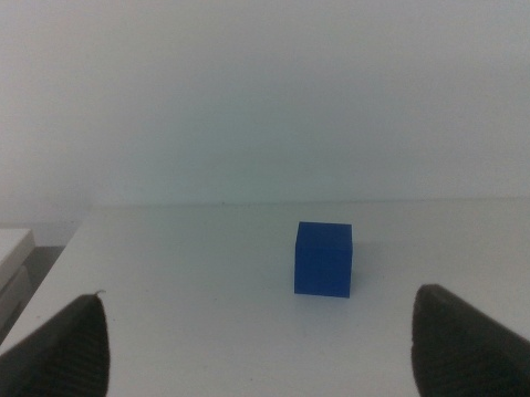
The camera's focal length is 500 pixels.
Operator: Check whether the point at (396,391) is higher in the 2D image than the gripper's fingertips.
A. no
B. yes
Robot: A
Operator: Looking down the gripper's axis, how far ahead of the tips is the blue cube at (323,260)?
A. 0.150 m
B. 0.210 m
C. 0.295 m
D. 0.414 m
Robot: C
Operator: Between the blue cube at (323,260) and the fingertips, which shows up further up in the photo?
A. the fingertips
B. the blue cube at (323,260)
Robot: B
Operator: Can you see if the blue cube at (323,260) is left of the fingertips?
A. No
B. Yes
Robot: A
